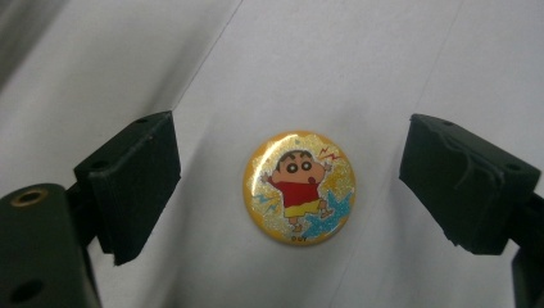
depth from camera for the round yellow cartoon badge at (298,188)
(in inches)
4.2 inches
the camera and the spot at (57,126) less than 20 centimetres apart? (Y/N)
Y
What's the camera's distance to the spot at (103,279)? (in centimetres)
10.5 centimetres
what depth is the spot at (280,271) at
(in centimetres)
10.6 centimetres
